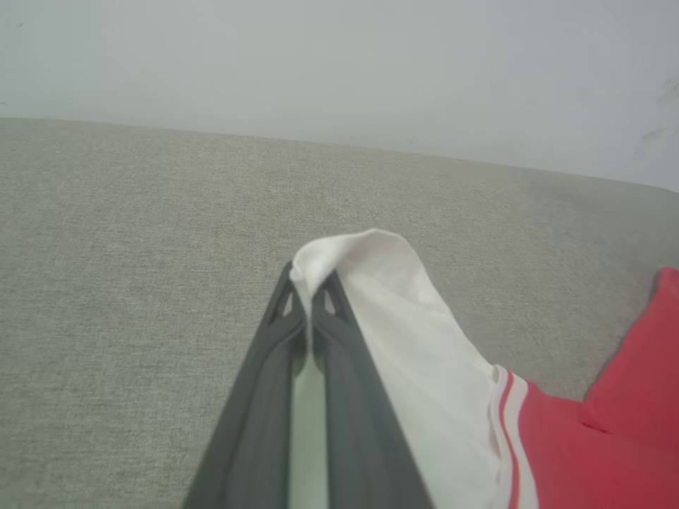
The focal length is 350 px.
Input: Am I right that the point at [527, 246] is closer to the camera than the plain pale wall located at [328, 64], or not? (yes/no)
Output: Yes
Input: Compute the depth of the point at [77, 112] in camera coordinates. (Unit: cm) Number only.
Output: 48.1
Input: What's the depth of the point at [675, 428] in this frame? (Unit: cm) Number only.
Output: 20.4
